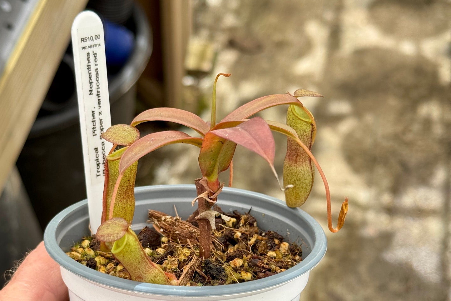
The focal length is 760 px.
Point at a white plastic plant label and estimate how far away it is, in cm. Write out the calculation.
Pixel: (92, 105)
Edges: (87, 11), (96, 228)
Size in the image = sqrt((96 - 87)^2 + (228 - 11)^2) = 217 px
Real size ≈ 9.8 cm
Depth = focal length * real size / size in the image = 760 * 9.8 / 217 = 34.3 cm
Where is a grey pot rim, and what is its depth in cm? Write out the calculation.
Pixel: (187, 290)
Edges: (52, 257), (323, 254)
Size in the image = sqrt((323 - 52)^2 + (257 - 254)^2) = 271 px
Real size ≈ 10.9 cm
Depth = focal length * real size / size in the image = 760 * 10.9 / 271 = 30.6 cm
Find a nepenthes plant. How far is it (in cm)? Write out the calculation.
Pixel: (210, 169)
Edges: (102, 213), (314, 125)
Size in the image = sqrt((314 - 102)^2 + (213 - 125)^2) = 230 px
Real size ≈ 9.5 cm
Depth = focal length * real size / size in the image = 760 * 9.5 / 230 = 31.4 cm
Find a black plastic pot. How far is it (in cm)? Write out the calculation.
Pixel: (63, 137)
Edges: (31, 200), (149, 27)
Size in the image = sqrt((149 - 31)^2 + (200 - 27)^2) = 209 px
Real size ≈ 19.4 cm
Depth = focal length * real size / size in the image = 760 * 19.4 / 209 = 70.5 cm
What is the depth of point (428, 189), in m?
0.84
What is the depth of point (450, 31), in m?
0.99
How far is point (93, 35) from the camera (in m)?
0.33
